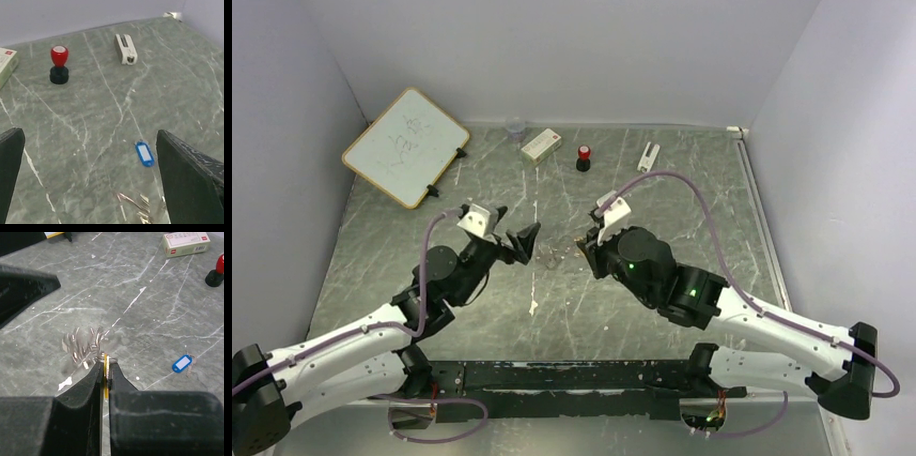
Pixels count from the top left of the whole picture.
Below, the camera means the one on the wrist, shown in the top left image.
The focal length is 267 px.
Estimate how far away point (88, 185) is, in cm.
40.3
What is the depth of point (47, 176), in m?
0.41
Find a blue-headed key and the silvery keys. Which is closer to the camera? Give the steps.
Blue-headed key: at (143, 152), depth ≈ 45.3 cm
Silvery keys: at (145, 211), depth ≈ 38.3 cm
Compare the depths: 38.3 < 45.3
Closer: silvery keys
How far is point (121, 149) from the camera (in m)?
0.46
